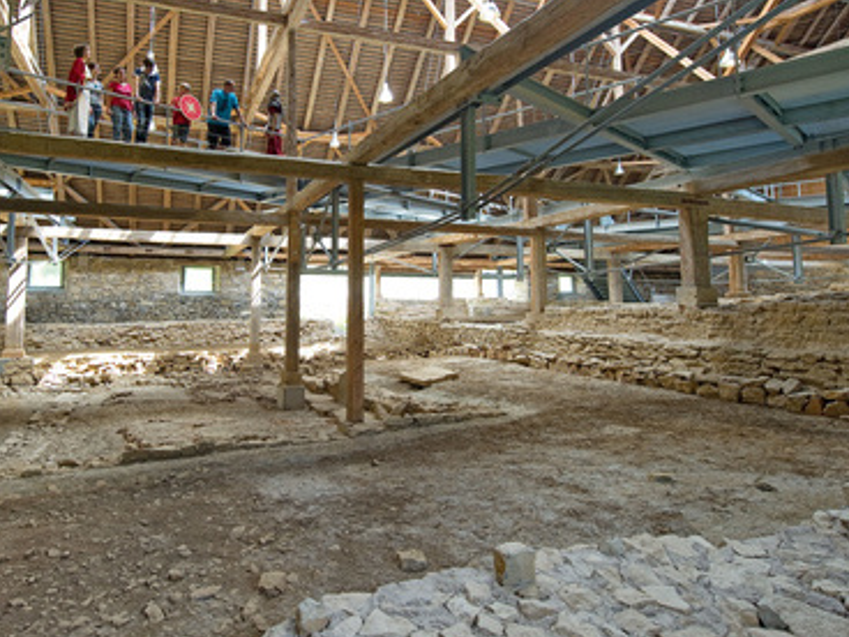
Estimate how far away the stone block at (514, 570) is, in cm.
303.3
